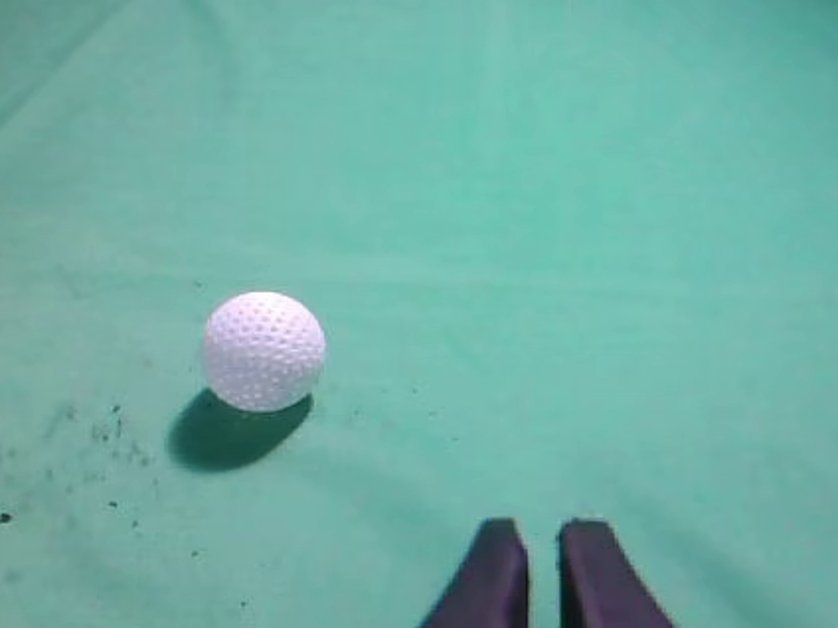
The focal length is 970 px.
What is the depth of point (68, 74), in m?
0.543
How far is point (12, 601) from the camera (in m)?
0.271
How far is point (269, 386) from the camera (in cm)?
31.0
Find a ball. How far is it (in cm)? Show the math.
Position in the image: (265, 342)
Endpoints: (204, 352), (325, 352)
Apparent size = 325 - 204 = 121 px
Actual size: about 3.7 cm
Distance from the camera = focal length * actual size / apparent size = 970 * 3.7 / 121 = 29.7 cm
